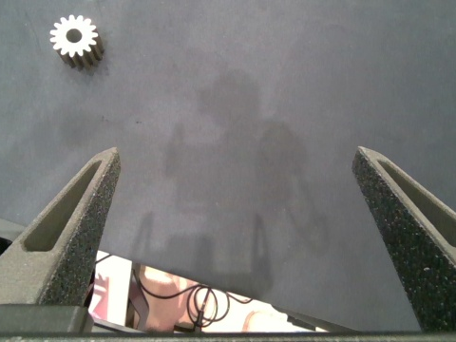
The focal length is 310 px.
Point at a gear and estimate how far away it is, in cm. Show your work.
Location: (76, 39)
Opposite edges: (61, 55), (95, 28)
Apparent span = √((95 - 61)² + (55 - 28)²) = 43 px
Physical span ≈ 4.0 cm
Distance = focal length × physical span / apparent span = 310 × 4.0 / 43 = 28.8 cm
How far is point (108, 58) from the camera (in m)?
0.30
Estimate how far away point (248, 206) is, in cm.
29.3
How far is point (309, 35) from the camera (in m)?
0.33
